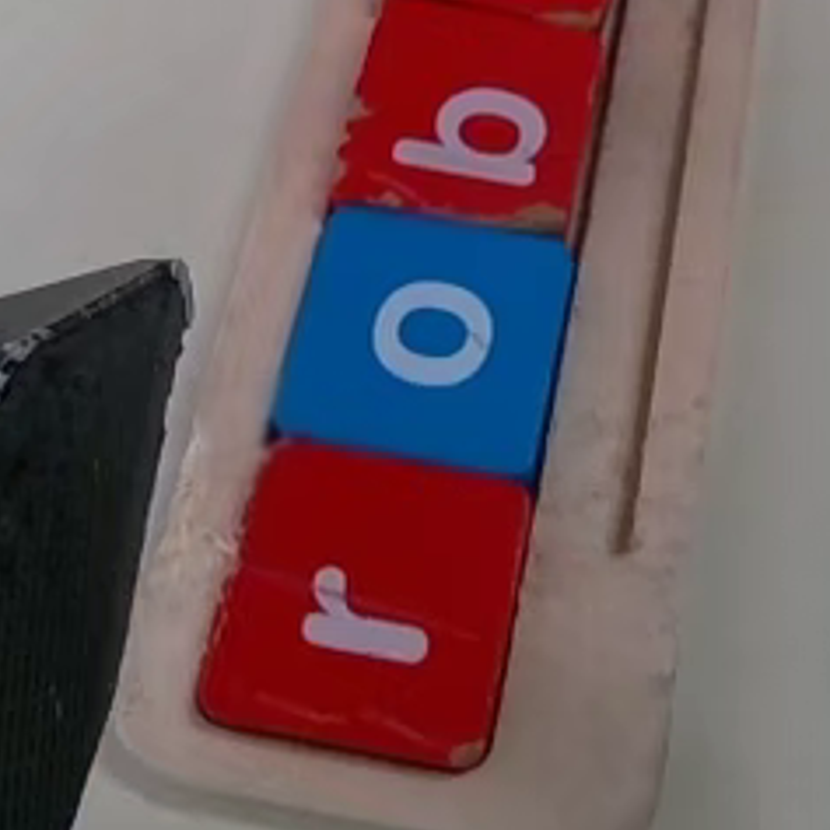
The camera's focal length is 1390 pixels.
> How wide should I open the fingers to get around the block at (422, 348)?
around 3.1cm
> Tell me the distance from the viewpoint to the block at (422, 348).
around 16.5cm
